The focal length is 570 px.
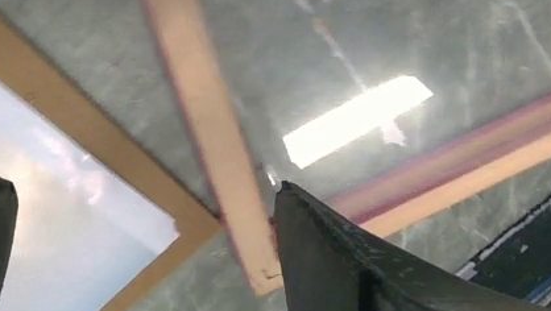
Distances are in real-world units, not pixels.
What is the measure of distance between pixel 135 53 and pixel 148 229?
0.081 metres

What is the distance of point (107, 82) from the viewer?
0.216 meters

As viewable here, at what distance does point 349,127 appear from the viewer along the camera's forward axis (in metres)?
0.277

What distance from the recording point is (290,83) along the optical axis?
0.829ft

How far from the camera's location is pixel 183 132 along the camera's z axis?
0.240m

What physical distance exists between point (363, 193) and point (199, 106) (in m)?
0.110

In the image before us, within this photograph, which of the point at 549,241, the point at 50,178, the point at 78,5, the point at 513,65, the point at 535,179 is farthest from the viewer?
the point at 549,241

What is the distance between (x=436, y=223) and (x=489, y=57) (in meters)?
0.094

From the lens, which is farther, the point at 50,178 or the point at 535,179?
the point at 535,179

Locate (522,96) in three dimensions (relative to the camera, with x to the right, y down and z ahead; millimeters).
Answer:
(122, -31, 314)

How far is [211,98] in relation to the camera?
22.1 cm

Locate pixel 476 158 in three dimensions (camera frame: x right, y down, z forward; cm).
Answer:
(9.5, 0.1, 30.1)

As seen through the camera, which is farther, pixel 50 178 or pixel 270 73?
pixel 270 73

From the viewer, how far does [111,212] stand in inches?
9.44

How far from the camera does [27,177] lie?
8.49 inches

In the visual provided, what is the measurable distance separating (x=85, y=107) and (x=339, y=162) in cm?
12.8

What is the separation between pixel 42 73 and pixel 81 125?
0.027 m

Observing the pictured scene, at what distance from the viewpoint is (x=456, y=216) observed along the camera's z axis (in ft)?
1.109

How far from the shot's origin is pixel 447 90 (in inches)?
11.49

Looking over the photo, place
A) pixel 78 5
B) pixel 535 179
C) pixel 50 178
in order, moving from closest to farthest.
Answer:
pixel 78 5
pixel 50 178
pixel 535 179

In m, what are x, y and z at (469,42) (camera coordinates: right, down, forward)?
(0.089, -0.053, 0.284)

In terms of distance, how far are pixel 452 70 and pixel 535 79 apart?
53mm

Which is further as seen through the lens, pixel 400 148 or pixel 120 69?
pixel 400 148
